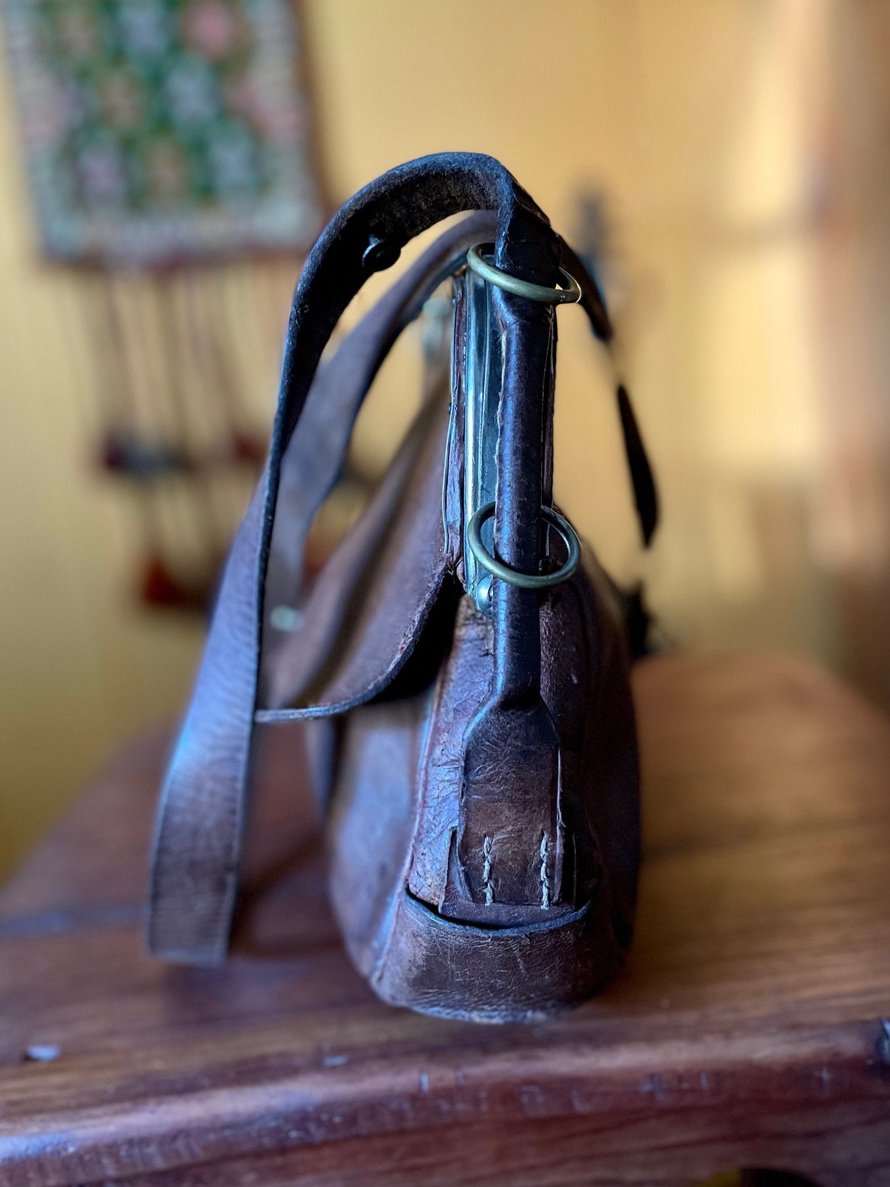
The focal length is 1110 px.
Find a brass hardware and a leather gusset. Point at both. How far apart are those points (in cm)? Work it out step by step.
Brass hardware: at (523, 285), depth ≈ 37.1 cm
Leather gusset: at (428, 820), depth ≈ 41.7 cm
Difference in the image plane ≈ 19.2 cm
Depth difference = 41.7 − 37.1 = 4.6 cm
Total distance = √(difference in the image plane² + depth difference²) = √(19.2² + 4.6²) = 19.7 cm
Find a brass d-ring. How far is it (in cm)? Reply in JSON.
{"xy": [514, 572], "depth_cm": 37.7}
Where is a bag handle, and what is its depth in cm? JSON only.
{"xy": [238, 610], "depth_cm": 49.4}
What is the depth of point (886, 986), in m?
0.483
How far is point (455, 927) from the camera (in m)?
0.404
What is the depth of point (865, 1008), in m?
0.470
